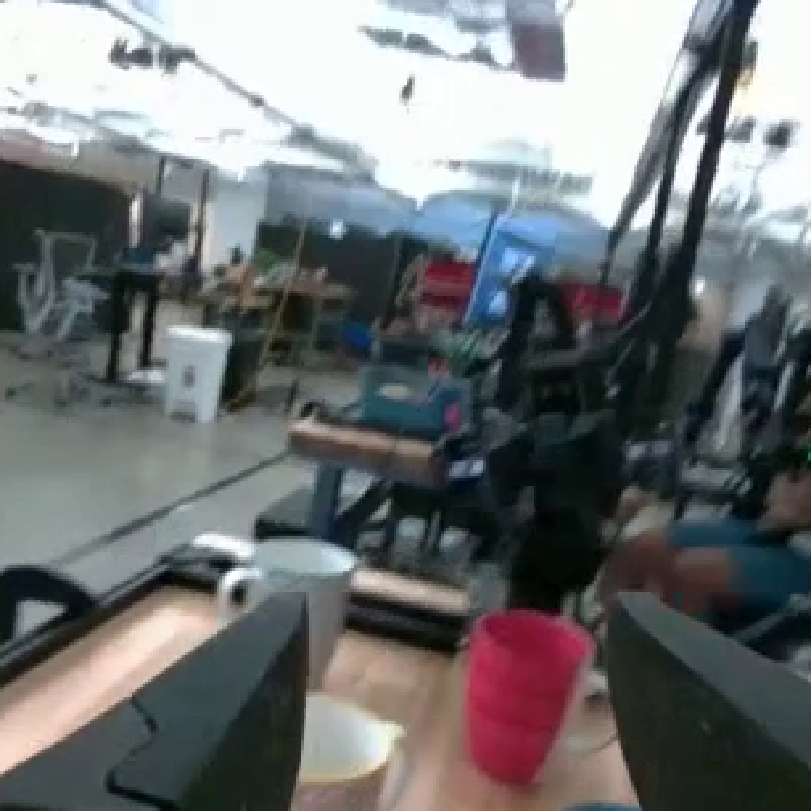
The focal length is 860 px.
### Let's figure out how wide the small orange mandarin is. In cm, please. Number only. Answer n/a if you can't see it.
n/a

